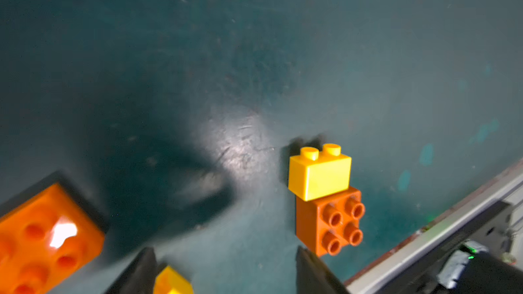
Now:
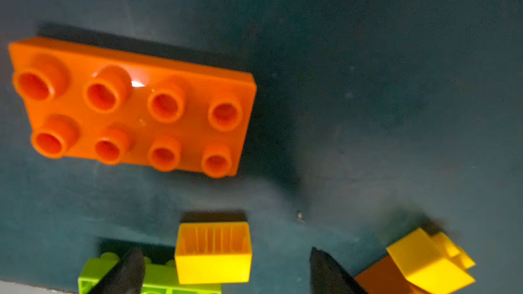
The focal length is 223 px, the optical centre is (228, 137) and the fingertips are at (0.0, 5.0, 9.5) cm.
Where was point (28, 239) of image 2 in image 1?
out of view
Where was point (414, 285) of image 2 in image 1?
[317, 199]
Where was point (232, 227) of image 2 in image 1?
[159, 281]
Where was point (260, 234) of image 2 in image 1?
[192, 264]
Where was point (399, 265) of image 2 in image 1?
[298, 194]
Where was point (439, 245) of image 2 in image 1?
[306, 158]
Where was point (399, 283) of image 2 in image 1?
[309, 207]
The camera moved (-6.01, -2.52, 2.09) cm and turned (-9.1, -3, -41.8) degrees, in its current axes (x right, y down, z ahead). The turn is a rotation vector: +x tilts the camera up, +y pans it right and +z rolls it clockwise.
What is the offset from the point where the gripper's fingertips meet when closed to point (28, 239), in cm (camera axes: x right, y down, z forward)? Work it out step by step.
Same point in image 1: out of view, so can't triangulate
Estimated depth ≈ 10.3 cm
Right of the camera ≈ -9.3 cm
Down from the camera ≈ 4.5 cm
From the fingertips = (right, down, depth) − fingertips = (-9.3, 4.5, 10.3) − (0.0, 5.0, 9.5) = (-9.3, -0.5, 0.8) cm
If I closed now, would that point be between the fingertips? no
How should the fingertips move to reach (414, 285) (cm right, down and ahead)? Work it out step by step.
Same point in image 1: (317, 199)
Lens distortion: small
Corrected for the turn = (317, 199) rotated by (9.1, 3, 41.8) degrees = (275, 211)
Parallax in x = 275 − 414 = -139 px
Pixels from centre = 275 − 228 = 47 px
Depth = (focal length × move right − pixels from centre × move ahead) / parallax = (223 × (-6.01) − 47 × 2.09) / (-139) = (-1340.23 − 98.23) / (-139) = -1438.46 / (-139) = 10.3 cm
Right of the camera ≈ 8.7 cm
Down from the camera ≈ 6.4 cm
From the fingertips = (right, down, depth) − fingertips = (8.7, 6.4, 10.3) − (0.0, 5.0, 9.5) = (8.7, 1.4, 0.8) cm
If I closed now, would that point be between the fingertips? no
